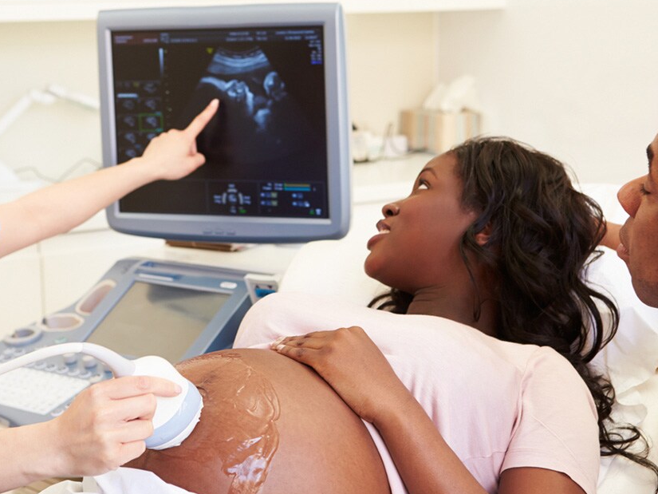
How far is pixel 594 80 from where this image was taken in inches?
122

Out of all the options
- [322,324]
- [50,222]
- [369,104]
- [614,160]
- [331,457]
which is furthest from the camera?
[369,104]

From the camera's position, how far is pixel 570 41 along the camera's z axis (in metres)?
3.19

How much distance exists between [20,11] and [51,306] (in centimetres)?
94

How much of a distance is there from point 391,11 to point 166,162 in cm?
179

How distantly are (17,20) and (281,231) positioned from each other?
143cm

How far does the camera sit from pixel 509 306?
1568 millimetres

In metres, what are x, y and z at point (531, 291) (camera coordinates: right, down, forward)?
(0.33, 0.07, 1.54)

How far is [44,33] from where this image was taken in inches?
128

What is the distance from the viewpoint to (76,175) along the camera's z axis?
11.1 ft

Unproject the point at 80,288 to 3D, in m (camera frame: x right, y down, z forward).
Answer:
(-0.82, 0.14, 3.06)

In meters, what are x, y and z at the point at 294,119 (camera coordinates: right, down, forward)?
(-0.07, -0.25, 1.87)

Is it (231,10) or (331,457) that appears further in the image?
(231,10)

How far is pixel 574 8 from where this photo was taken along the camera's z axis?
315 centimetres

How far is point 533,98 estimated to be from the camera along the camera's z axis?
11.2 feet

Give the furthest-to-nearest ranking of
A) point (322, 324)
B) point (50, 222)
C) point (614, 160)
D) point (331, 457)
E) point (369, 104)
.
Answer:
point (369, 104), point (614, 160), point (50, 222), point (322, 324), point (331, 457)

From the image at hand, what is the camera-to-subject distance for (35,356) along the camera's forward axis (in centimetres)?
96

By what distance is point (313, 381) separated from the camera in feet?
4.13

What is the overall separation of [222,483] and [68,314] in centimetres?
98

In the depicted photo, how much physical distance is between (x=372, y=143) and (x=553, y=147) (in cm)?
79

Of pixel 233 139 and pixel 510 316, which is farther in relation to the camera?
pixel 233 139

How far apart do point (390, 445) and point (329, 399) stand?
101 millimetres

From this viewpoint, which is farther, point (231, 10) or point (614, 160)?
point (614, 160)
